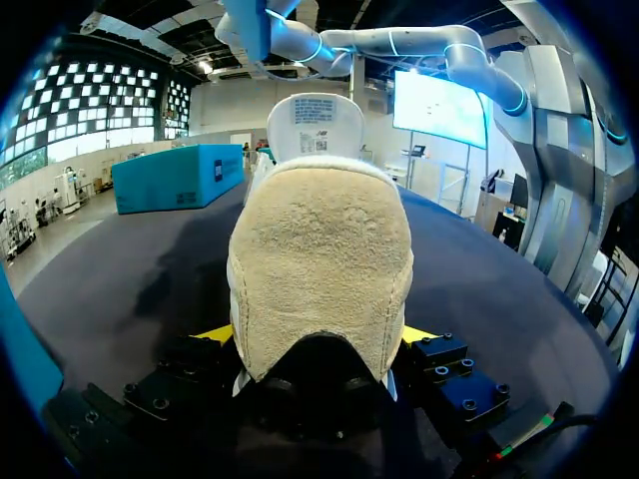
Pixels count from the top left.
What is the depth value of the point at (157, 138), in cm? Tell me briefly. In camera coordinates, the point at (157, 138) has a depth of 433.1 centimetres.
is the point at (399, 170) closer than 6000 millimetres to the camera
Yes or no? Yes.
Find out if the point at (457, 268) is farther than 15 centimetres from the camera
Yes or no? Yes.
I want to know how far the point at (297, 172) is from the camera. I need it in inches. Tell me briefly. The distance from the camera to the point at (297, 172) is 2.8 inches.
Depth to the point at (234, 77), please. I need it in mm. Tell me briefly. The point at (234, 77) has a depth from the camera of 4675 millimetres.
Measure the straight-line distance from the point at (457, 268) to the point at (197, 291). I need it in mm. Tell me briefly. Measured point to point, the point at (457, 268) and the point at (197, 291) are 306 millimetres apart.
